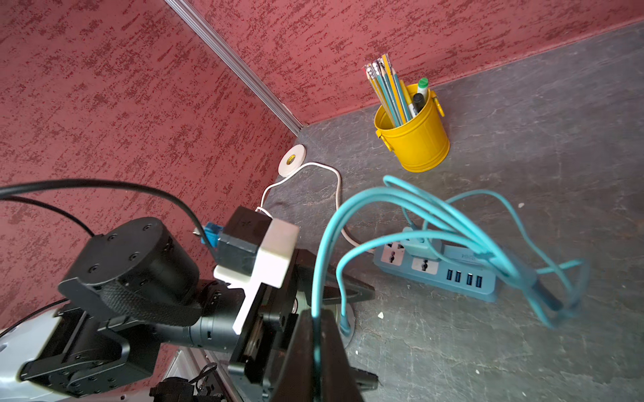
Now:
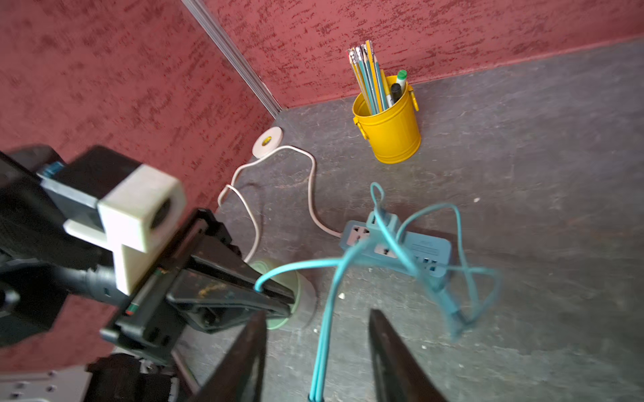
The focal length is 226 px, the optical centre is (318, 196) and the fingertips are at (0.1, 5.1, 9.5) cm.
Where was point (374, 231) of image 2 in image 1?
[409, 247]
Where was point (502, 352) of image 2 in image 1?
[573, 379]
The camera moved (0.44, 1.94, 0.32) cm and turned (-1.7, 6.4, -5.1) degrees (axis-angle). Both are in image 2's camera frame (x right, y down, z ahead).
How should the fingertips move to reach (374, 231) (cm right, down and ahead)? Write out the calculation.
Match in image 1: (409, 247)
Lens distortion: small, but non-square pixels can throw off triangulation
Depth by eye ≈ 31.3 cm
Right of the camera ≈ 7.8 cm
Down from the camera ≈ 4.5 cm
Offset = (right, down, depth) − fingertips = (7.8, 4.5, 31.3) − (0.1, 5.1, 9.5) = (7.7, -0.6, 21.8) cm
Between the fingers? no
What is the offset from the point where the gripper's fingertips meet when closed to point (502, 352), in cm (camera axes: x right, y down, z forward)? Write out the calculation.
Match in image 1: (573, 379)
Lens distortion: small
With the camera's turn undone = (573, 379) rotated by (1.7, -6.4, 5.1) degrees = (503, 368)
Disparity in y = 368 − 352 = 16 px
Pixels from centre = 368 − 196 = 172 px
Depth = (focal length × move down − pixels from centre × move ahead) / disparity = (226 × 1.94 − 172 × 0.32) / 16 = (438.44 − 55.04) / 16 = 383.4 / 16 = 24.0 cm
Right of the camera ≈ 19.6 cm
Down from the camera ≈ 15.6 cm
Offset = (right, down, depth) − fingertips = (19.6, 15.6, 24.0) − (0.1, 5.1, 9.5) = (19.5, 10.5, 14.5) cm
Between the fingers? no
